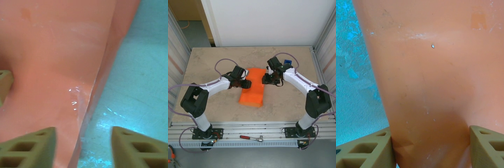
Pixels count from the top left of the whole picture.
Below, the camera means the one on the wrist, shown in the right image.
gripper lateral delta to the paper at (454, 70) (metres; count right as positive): +0.014
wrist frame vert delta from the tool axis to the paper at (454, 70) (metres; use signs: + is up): +0.041
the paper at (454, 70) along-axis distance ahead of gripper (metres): 0.012
